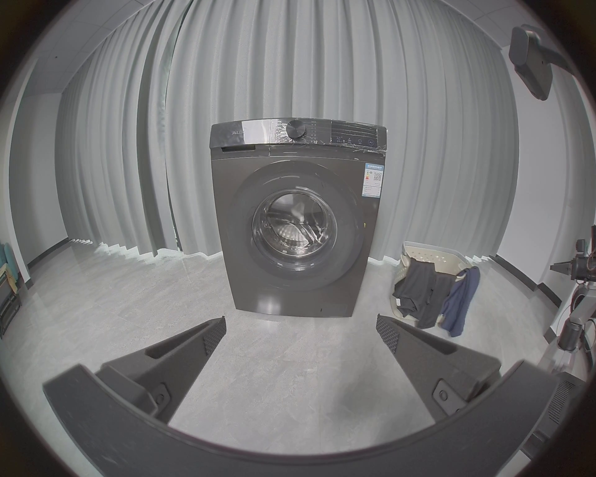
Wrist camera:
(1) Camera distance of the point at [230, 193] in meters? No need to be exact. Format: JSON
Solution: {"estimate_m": 0.53}
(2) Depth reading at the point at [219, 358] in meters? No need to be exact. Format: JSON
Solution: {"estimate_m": 0.53}
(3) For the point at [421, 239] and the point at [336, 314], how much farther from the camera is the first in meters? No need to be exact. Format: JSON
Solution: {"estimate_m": 0.43}
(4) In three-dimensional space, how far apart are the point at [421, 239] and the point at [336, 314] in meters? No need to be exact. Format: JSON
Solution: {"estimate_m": 1.03}
